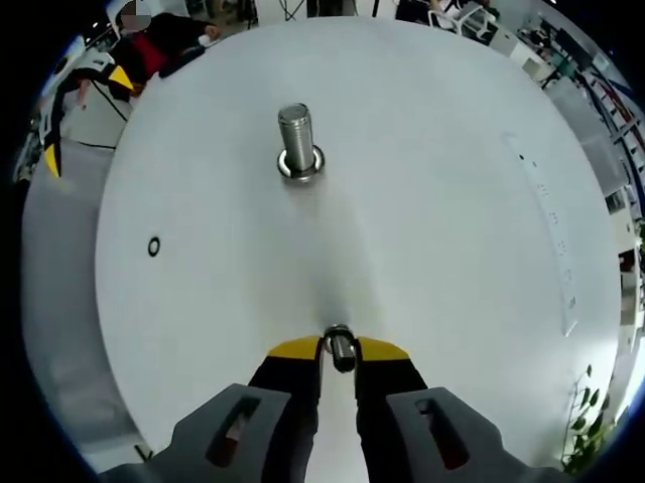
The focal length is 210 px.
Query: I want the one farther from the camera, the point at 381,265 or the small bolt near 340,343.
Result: the point at 381,265
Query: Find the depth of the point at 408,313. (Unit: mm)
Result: about 142 mm
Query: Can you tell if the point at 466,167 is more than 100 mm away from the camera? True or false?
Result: true
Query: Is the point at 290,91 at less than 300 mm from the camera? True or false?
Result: true
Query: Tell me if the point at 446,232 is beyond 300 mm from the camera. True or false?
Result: false
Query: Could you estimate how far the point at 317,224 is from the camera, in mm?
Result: about 156 mm
